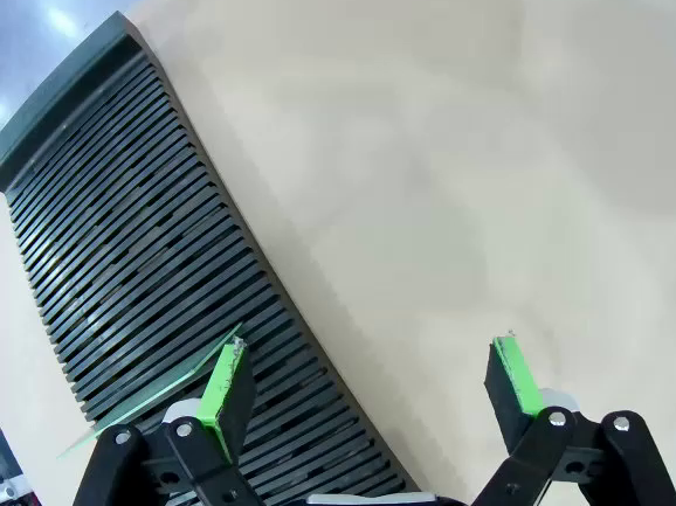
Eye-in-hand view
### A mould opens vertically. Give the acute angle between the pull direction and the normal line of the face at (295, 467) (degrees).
roughly 2°

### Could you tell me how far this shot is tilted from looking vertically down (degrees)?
roughly 11°

